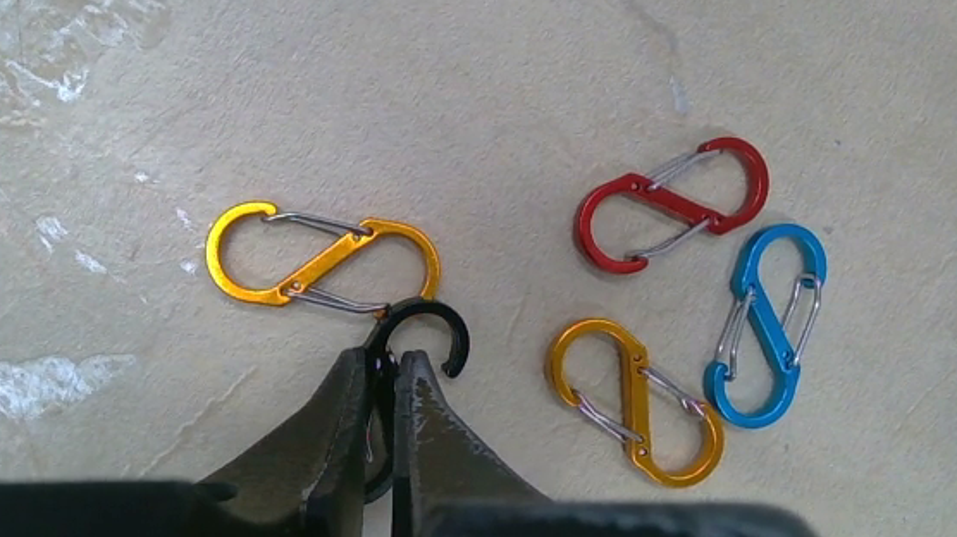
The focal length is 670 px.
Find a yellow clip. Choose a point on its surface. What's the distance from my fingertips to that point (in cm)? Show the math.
Where the fingertips would meet: pixel (386, 366), depth: about 14.8 cm
Yellow clip: pixel (634, 436), depth: about 15.7 cm
Forward = object depth - fingertip depth = 15.7 - 14.8 = 0.9 cm
Right of the fingertips: about 5.8 cm
Down from the fingertips: about 1.8 cm
Total distance = sqrt(forward^2 + right^2 + down^2) = sqrt(0.9^2 + 5.8^2 + 1.8^2) = 6.1 cm
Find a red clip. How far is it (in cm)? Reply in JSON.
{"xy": [646, 188], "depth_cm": 15.8}
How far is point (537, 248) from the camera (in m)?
0.159
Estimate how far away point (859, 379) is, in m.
0.174
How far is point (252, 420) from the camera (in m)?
0.149
